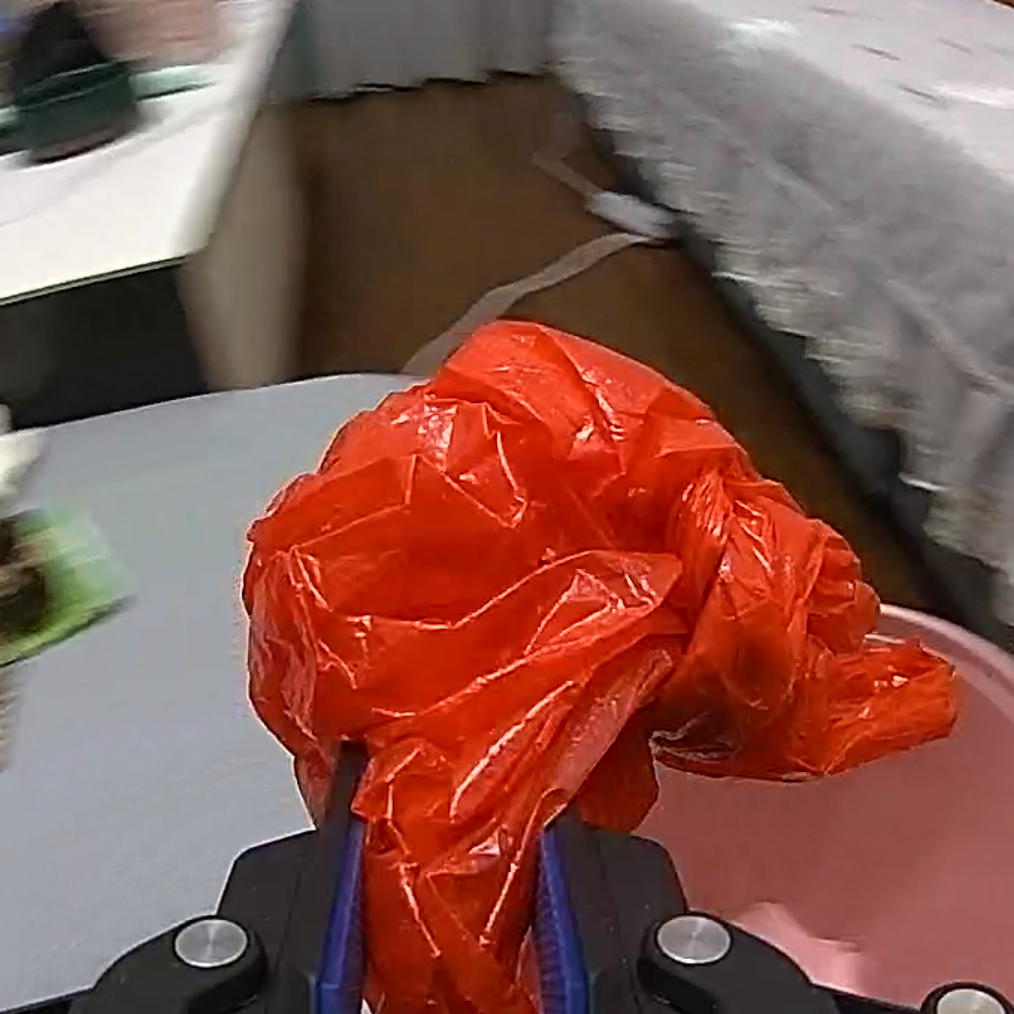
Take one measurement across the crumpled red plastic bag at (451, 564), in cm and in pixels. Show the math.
Physical size ≈ 6.9 cm
Edges: (346, 425), (644, 819)
Apparent size = √((644 − 346)² + (819 − 425)²) = 494 px
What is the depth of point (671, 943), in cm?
7.6
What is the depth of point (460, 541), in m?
0.115
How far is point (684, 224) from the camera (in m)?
1.189
